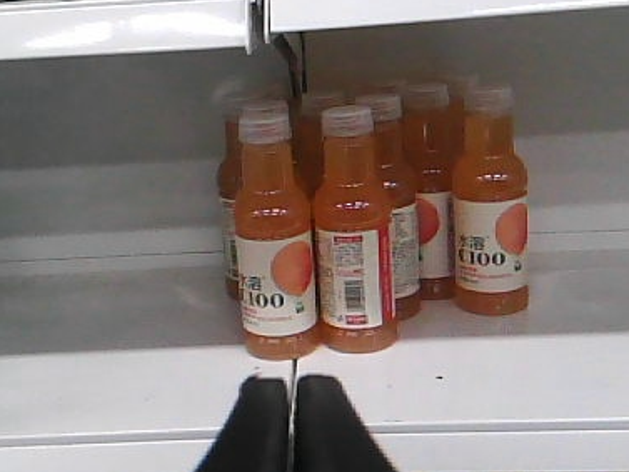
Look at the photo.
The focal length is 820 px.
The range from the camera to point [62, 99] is 86.3 cm.
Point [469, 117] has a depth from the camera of 70.4 cm.
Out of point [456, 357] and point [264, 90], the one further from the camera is point [264, 90].
